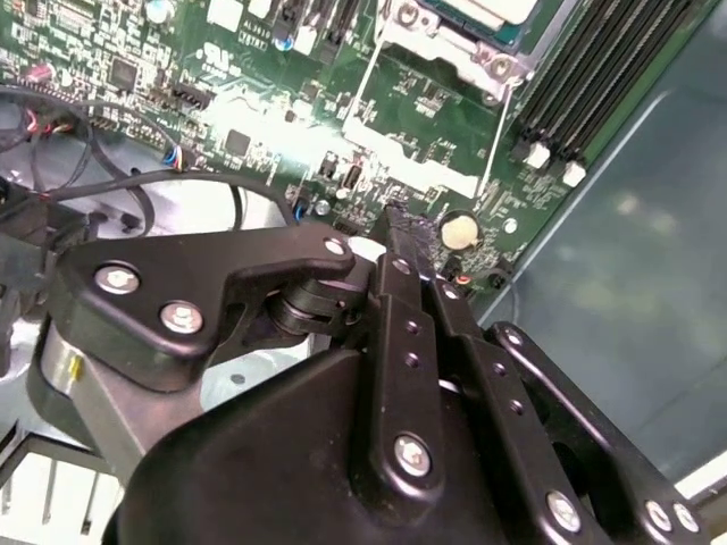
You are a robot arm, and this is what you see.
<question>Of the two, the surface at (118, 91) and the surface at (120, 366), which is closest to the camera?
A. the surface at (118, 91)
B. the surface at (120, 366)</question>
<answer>B.</answer>
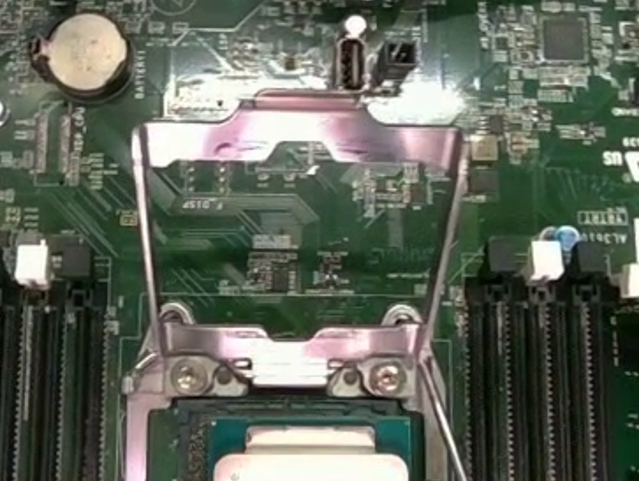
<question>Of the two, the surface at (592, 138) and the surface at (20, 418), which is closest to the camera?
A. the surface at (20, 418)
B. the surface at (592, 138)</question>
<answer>A.</answer>
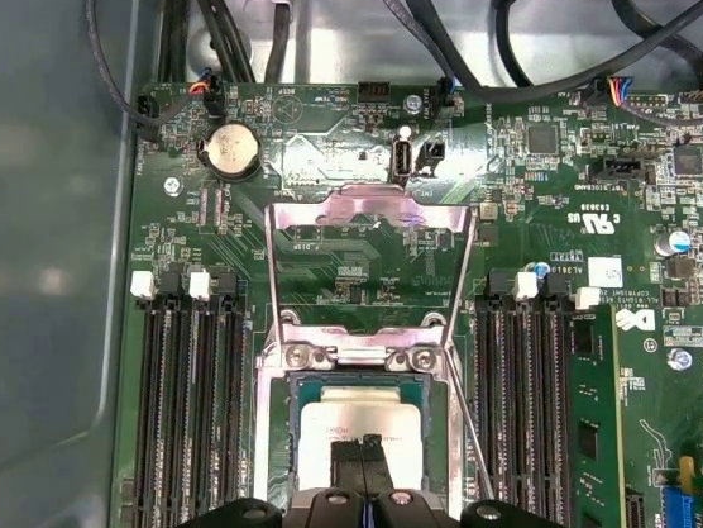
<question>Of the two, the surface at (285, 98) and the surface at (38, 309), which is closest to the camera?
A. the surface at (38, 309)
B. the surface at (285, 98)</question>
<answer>A.</answer>
